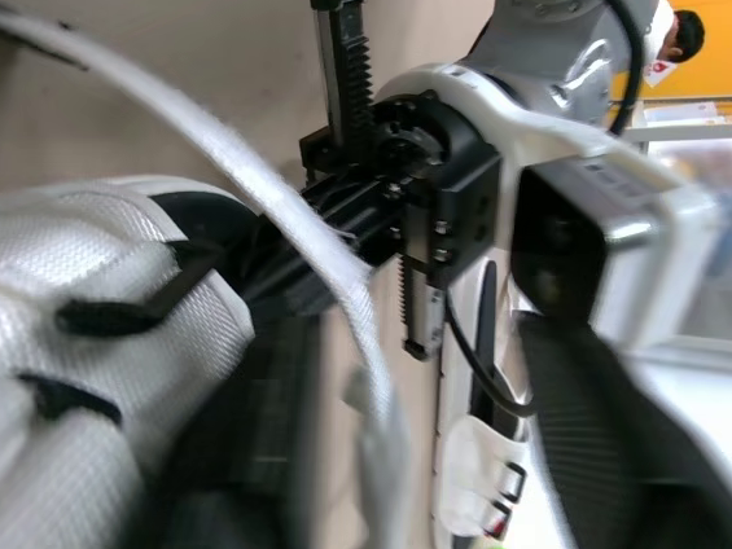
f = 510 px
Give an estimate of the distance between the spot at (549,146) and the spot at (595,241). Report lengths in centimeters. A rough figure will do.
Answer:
5
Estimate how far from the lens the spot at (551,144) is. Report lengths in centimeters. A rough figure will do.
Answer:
15
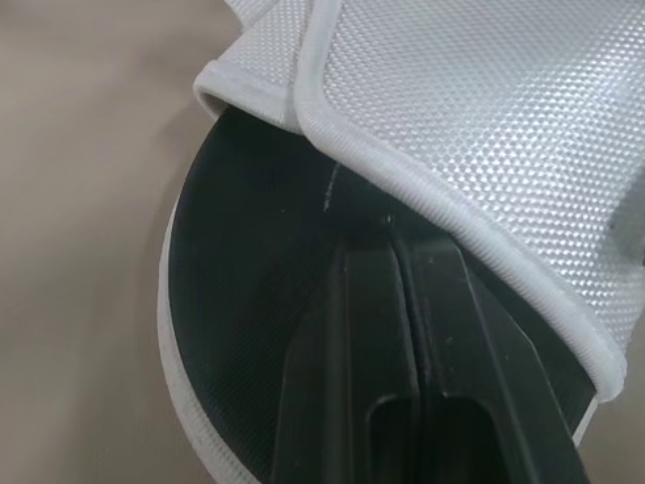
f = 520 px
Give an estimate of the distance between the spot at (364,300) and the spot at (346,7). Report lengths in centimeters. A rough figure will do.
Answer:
7
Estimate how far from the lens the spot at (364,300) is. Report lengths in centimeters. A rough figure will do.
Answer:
7
